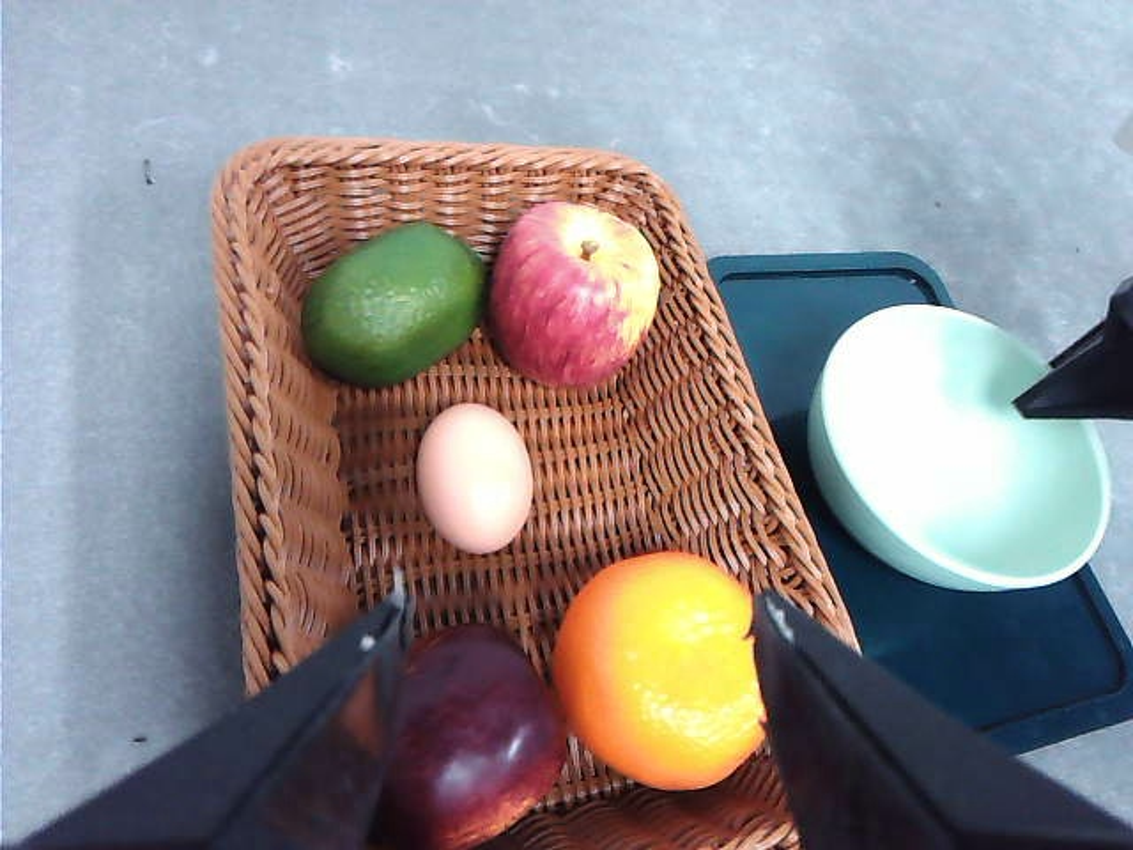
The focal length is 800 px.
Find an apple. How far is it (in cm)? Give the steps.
Pixel: (576, 293)
Opposite edges: (566, 384), (583, 204)
Size in the image = sqrt((583 - 566)**2 + (384 - 204)**2) = 181 px
Actual size ~ 7.6 cm
Distance from the camera = focal length * actual size / size in the image = 800 * 7.6 / 181 = 33.6 cm
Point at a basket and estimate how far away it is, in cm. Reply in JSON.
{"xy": [277, 445], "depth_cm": 26.7}
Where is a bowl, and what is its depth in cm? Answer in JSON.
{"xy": [955, 445], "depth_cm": 41.5}
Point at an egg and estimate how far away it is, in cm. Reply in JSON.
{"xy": [475, 479], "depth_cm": 29.5}
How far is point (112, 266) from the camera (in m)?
0.352
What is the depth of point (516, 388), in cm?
36.3
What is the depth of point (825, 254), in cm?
47.7
